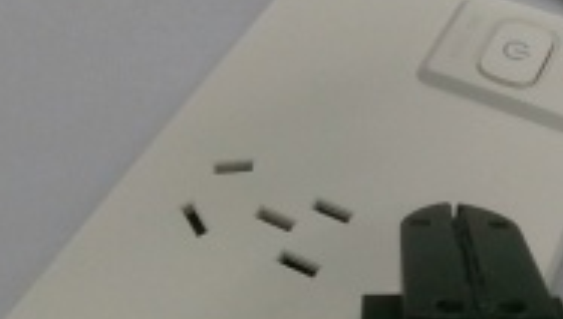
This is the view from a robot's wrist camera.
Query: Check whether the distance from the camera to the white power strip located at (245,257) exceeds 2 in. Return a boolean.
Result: true
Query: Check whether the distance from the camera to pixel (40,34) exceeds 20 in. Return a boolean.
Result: false
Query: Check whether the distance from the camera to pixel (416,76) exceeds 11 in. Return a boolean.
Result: false
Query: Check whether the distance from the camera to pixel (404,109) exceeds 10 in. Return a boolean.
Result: false
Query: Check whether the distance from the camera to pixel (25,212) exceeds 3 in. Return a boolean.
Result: true
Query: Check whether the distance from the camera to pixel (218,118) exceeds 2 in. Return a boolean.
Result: true
